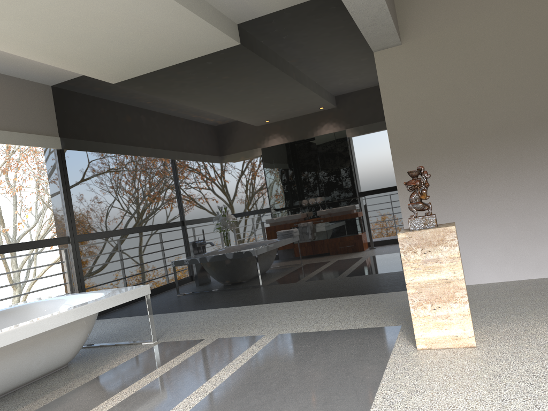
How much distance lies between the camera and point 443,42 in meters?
4.35

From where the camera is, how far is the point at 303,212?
4.88m

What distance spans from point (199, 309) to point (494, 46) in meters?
3.99

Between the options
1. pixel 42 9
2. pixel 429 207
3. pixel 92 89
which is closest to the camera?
pixel 429 207

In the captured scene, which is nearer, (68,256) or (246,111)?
(246,111)

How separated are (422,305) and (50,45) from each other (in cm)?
388

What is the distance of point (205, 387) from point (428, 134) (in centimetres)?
301

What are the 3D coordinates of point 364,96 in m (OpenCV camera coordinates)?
(0.88, -1.02, 4.62)

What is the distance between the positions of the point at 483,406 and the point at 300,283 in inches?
118

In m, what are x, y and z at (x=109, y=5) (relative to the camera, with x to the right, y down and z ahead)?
(-1.31, -1.55, 3.78)

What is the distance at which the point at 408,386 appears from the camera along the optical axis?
230 centimetres

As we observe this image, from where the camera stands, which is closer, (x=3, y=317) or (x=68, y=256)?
(x=3, y=317)

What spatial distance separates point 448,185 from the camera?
172 inches

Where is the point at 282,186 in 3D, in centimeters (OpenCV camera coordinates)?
(9, -15, 495)

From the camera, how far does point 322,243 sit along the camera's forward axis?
190 inches

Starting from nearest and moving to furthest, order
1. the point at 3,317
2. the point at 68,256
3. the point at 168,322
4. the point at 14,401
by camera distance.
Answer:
the point at 14,401
the point at 3,317
the point at 168,322
the point at 68,256

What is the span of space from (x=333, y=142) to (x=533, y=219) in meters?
1.93

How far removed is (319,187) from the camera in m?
4.81

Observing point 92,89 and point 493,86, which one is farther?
point 92,89

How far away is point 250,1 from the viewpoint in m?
4.59

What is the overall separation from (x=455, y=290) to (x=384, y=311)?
123 centimetres

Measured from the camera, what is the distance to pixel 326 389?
2.44 m

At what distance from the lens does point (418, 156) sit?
446 centimetres
